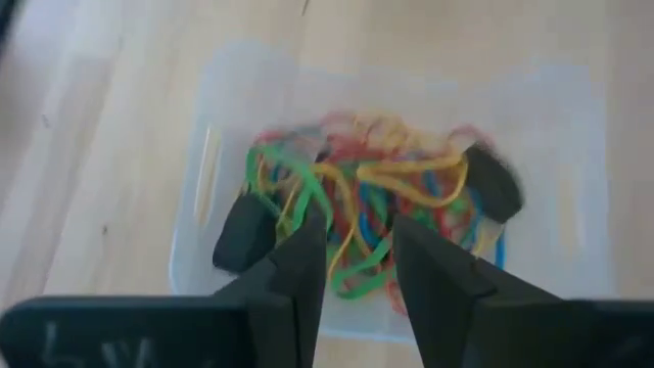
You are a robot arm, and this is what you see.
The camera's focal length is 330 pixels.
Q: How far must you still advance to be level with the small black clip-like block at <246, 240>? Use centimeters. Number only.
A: 6.5
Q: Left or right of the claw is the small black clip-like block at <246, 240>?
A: left
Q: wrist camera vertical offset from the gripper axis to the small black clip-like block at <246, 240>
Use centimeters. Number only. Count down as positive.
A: 3.9
